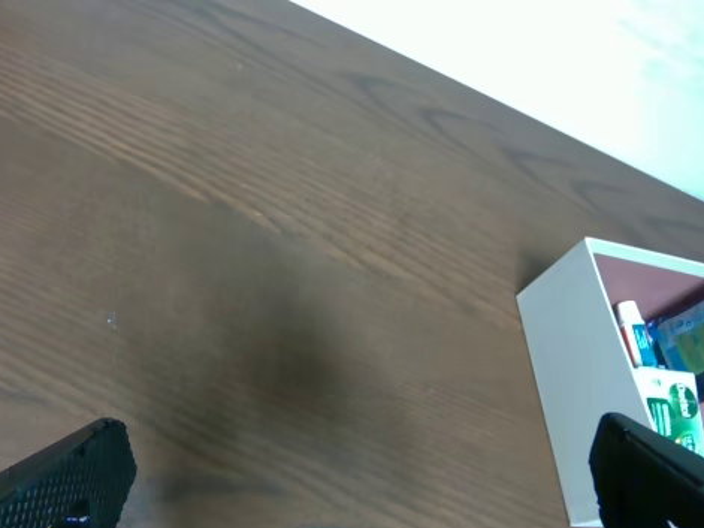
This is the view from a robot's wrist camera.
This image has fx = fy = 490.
Measure the sideways offset of the green Dettol box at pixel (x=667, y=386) from the jaws.
A. 249 millimeters left B. 249 millimeters right
B
How far in the gripper's pointing direction does the green Dettol box lie beyond the fingertips?
A. 55 millimeters B. 468 millimeters C. 112 millimeters D. 229 millimeters
D
